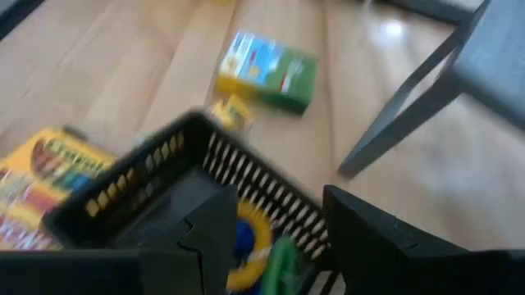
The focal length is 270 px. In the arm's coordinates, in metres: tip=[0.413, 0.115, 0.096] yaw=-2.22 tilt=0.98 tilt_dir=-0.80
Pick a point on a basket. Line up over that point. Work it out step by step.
Basket: pixel (192, 144)
Going straight down, the gripper lands at: (254, 239)
Offset right in the image ≈ -0.047 m
Offset up in the image ≈ 0.070 m
Image right, in the arm's axes = (cos(yaw), sin(yaw)) = (cos(-2.22), sin(-2.22)) = (-0.605, -0.797)
Image up, in the arm's axes = (-sin(yaw), cos(yaw)) = (0.797, -0.605)
Move = offset right × image right + offset up × image up = -0.047 × (-0.605, -0.797) + 0.070 × (0.797, -0.605) = (0.084, -0.005) m
New position = tip + move = (0.413, 0.115) + (0.084, -0.005) = (0.497, 0.110) m
Distance to move = √(0.084² + (-0.005)²) = 0.084 m
Lined up to begin with (within 0.02 m)? 0.084 ≥ 0.02, so no
